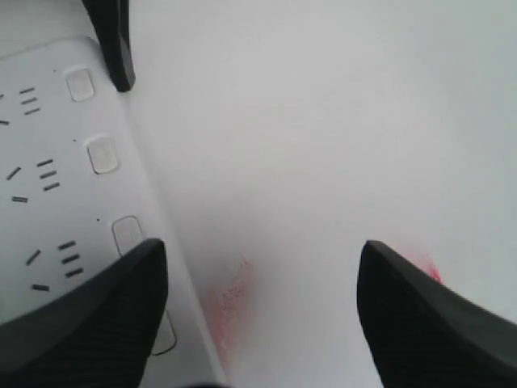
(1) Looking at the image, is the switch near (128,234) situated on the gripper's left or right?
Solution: left
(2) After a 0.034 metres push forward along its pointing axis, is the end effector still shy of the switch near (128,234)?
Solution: Yes
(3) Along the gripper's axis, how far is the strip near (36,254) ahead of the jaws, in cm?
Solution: 5.1
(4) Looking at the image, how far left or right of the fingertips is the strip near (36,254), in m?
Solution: left by 0.096
